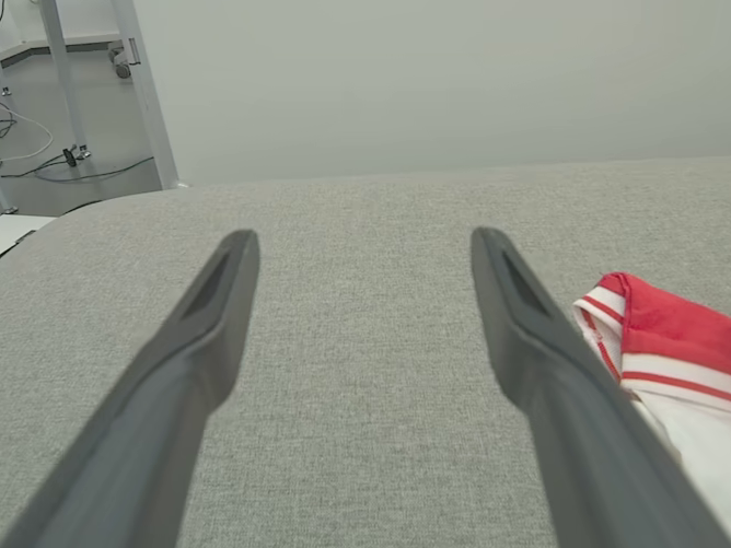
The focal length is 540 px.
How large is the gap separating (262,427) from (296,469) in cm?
3.0

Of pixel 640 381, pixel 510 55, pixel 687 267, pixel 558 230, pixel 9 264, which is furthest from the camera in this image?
pixel 510 55

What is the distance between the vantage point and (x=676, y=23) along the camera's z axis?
0.61 m

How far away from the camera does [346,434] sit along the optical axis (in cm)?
26.1

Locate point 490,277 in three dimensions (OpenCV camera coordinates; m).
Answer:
(0.022, 0.000, 0.097)

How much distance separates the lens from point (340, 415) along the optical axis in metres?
0.27

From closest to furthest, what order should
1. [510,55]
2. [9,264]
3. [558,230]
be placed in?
[558,230]
[9,264]
[510,55]

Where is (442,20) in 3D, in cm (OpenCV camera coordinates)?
(9.5, -31.0, 62.1)

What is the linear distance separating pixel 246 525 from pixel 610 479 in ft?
0.66

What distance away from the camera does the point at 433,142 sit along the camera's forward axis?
2.360 feet

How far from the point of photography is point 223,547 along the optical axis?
226 millimetres

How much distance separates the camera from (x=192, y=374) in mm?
75

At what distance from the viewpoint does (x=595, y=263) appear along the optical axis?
0.34 meters

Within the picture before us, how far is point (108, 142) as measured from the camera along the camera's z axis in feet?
5.53

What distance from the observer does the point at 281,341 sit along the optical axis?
311mm

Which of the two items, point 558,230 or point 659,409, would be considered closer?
point 659,409

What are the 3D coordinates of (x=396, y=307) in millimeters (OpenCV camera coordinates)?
(19, 19, 325)

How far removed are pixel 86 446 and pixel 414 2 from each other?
655 millimetres

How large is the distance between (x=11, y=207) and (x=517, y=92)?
50.34 inches

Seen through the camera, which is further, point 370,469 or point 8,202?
point 8,202

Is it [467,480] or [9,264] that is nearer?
[467,480]

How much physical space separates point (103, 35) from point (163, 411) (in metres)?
3.29

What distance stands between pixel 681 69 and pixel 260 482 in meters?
0.68
